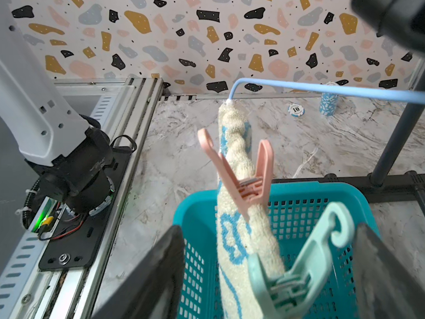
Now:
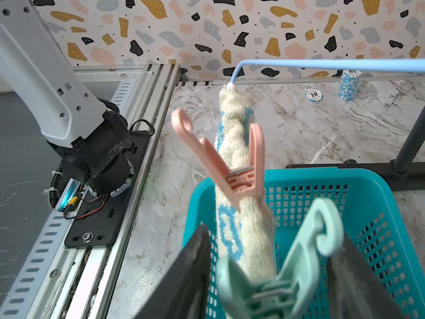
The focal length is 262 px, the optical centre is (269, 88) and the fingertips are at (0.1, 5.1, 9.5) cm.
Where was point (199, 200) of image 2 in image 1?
[183, 216]
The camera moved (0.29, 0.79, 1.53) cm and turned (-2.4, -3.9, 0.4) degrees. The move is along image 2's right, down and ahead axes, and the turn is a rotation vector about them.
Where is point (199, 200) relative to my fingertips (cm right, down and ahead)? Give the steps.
Match in image 1: (183, 216)
Lens distortion: small
Without the rotation = (183, 216) rotated by (2.4, 3.9, -0.4) degrees = (205, 201)
Parallax in x = 205 - 199 = 6 px, too small to triangulate
Estimated depth ≈ 33.5 cm
Right of the camera ≈ -8.9 cm
Down from the camera ≈ 13.4 cm
From the fingertips = (right, down, depth) - fingertips = (-8.9, 13.4, 33.5) - (0.1, 5.1, 9.5) = (-9.0, 8.3, 24.0) cm
Between the fingers? no
